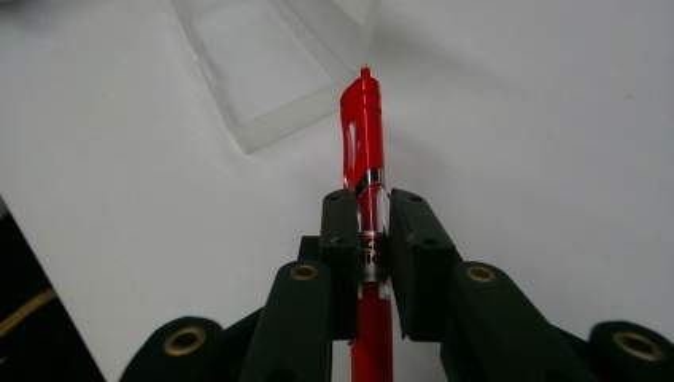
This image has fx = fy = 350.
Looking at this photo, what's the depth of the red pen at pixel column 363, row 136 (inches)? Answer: 4.2
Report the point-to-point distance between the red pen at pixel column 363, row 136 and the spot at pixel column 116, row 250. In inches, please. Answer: 5.5
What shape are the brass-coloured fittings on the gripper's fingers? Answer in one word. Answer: Round
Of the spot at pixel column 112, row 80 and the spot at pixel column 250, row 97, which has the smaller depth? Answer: spot at pixel column 250, row 97
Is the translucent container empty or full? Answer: It looks empty.
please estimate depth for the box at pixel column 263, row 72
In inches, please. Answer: 9.0
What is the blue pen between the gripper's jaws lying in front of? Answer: The pen is red, not blue; it's in front of a clear container.
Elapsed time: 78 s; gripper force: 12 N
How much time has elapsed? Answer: The elapsed time is 78 seconds.
